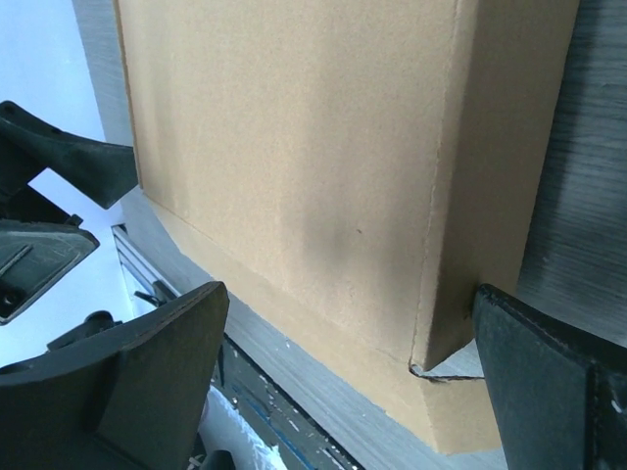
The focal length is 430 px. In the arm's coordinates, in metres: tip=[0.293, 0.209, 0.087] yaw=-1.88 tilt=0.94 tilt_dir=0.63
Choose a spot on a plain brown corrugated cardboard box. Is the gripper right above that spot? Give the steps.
Plain brown corrugated cardboard box: pixel (340, 117)
Going straight down, the gripper lands at: (357, 286)
Offset right in the image ≈ -0.009 m
Offset up in the image ≈ 0.058 m
Image right, in the arm's axes = (cos(yaw), sin(yaw)) = (cos(-1.88), sin(-1.88)) = (-0.304, -0.953)
Image up, in the arm's axes = (-sin(yaw), cos(yaw)) = (0.953, -0.304)
Move = offset right × image right + offset up × image up = -0.009 × (-0.304, -0.953) + 0.058 × (0.953, -0.304) = (0.058, -0.009) m
Goal = tip + move = (0.293, 0.209) + (0.058, -0.009) = (0.351, 0.200) m
Length of the move = √(0.058² + (-0.009)²) = 0.059 m
Lined up (within 0.02 m)? 0.059 ≥ 0.02, so no
